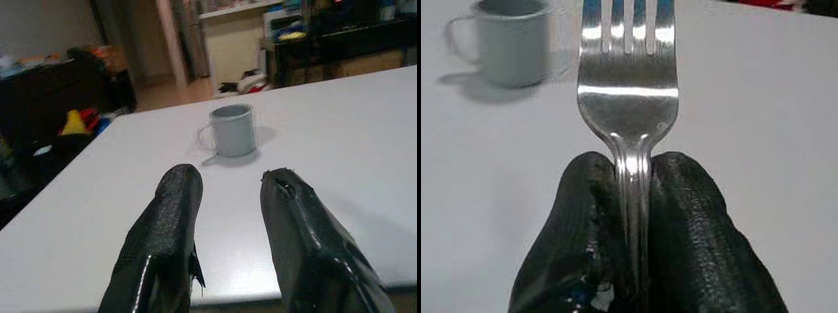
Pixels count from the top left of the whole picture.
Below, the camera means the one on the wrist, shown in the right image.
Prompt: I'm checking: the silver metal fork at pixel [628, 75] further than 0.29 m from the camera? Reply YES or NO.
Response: NO

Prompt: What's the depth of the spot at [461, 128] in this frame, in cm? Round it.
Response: roughly 39 cm

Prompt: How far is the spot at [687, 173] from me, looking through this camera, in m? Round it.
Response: roughly 0.08 m

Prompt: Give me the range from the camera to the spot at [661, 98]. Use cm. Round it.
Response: roughly 11 cm

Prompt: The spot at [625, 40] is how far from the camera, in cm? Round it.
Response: roughly 13 cm

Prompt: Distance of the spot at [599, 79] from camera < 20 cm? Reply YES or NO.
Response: YES

